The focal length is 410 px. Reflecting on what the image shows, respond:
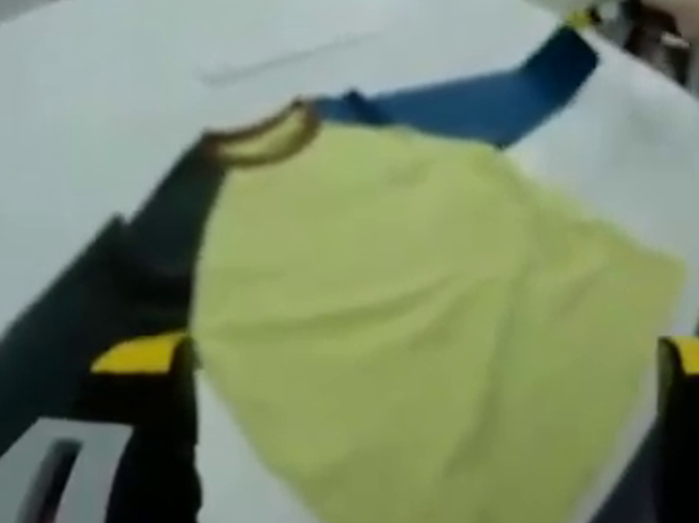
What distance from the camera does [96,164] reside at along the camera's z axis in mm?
370

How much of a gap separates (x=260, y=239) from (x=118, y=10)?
61.9cm

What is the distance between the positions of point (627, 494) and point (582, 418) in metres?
0.075

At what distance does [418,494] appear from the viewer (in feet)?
0.751

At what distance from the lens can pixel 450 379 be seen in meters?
0.274

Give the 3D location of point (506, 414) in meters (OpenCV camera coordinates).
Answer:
(0.101, 0.111, 0.259)

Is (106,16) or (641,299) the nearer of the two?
(641,299)

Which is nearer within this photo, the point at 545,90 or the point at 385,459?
the point at 385,459

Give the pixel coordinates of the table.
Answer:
(18,143)

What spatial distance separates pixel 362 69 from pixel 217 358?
40.3 cm

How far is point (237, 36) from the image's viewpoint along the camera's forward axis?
0.535 meters

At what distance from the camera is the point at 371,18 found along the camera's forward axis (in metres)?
0.600

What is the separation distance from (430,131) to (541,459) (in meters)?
0.338

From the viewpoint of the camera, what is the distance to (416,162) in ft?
1.287

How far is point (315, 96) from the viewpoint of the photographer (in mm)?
458

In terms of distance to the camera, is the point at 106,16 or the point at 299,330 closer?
the point at 299,330

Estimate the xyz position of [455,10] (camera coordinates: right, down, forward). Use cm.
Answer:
(19.0, -46.5, 65.5)

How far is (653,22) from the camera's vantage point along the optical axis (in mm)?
354
